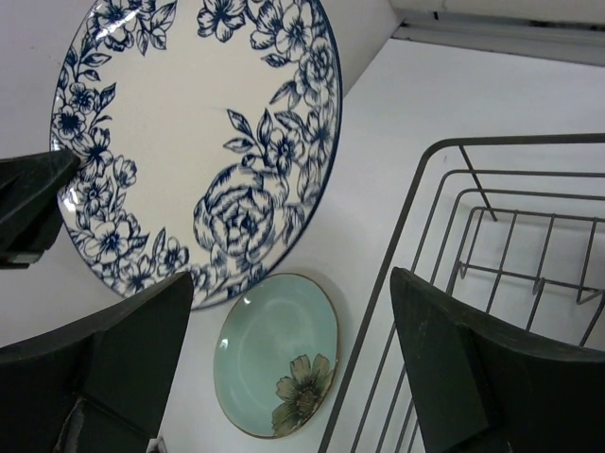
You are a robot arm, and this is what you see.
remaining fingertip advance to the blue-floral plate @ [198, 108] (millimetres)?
114 millimetres

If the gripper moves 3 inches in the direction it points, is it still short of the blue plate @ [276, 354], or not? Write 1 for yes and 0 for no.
1

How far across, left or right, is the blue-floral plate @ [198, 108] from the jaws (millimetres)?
left 56 millimetres

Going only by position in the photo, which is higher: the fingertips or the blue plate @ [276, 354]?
the fingertips

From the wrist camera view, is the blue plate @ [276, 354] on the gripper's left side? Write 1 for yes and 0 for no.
1

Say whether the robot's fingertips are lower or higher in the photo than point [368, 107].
lower

